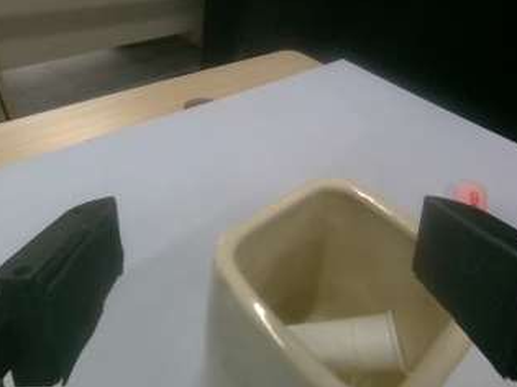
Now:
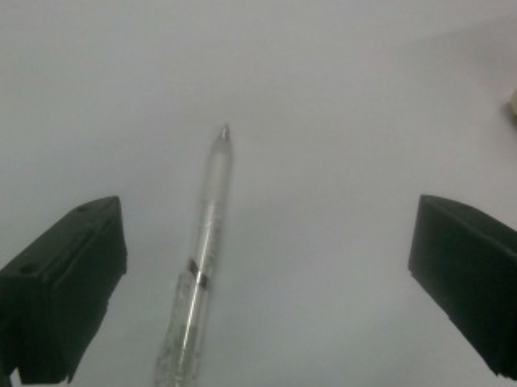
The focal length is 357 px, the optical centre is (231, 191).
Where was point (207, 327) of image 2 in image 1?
out of view
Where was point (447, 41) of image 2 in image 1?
[155, 268]
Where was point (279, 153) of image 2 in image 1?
out of view
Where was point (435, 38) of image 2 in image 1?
[140, 268]
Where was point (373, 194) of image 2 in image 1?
out of view
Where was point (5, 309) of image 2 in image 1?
on the gripper
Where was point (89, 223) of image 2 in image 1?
on the gripper
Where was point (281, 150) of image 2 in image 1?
out of view
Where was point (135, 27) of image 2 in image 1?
out of view
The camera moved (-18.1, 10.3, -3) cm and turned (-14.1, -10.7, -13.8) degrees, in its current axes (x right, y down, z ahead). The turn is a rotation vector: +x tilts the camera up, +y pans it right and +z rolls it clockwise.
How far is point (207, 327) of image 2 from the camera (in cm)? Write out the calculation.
In image 1: out of view, so can't triangulate
Estimated depth ≈ 15.4 cm
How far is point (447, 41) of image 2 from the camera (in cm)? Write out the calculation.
In image 1: (155, 268)
Lens distortion: small
With the camera's turn undone = (155, 268) rotated by (14.1, 10.7, 13.8) degrees = (218, 167)
Disparity in x = 218 - 447 = -229 px
Pixels from centre = 218 - 231 = -13 px
Depth = (focal length · move right - pixels from centre · move ahead) / disparity = (357 · (-18.1) - (-13) · (-3)) / (-229) = (-6461.7 - 39) / (-229) = -6500.7 / (-229) = 28.4 cm
